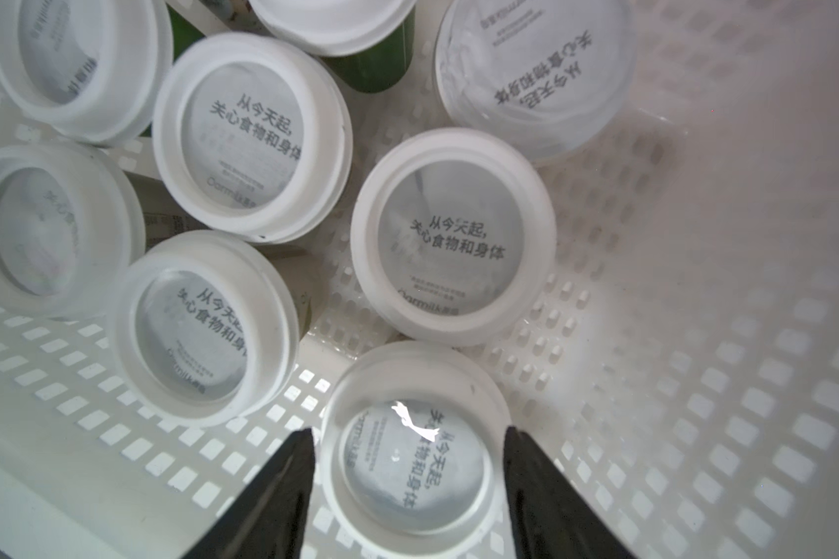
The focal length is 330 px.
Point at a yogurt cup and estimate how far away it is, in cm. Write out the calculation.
Position in the image: (454, 234)
Endpoints: (353, 217), (554, 254)
Span in the image = √((554 - 353)² + (254 - 217)²) = 204 px
True span ≈ 6.8 cm
Depth = focal length · true span / span in the image = 330 · 6.8 / 204 = 11.0 cm
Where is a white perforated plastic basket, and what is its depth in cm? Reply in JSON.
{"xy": [681, 370], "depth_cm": 13.2}
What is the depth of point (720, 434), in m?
0.112
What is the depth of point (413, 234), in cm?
11.9
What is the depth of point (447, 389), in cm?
10.2
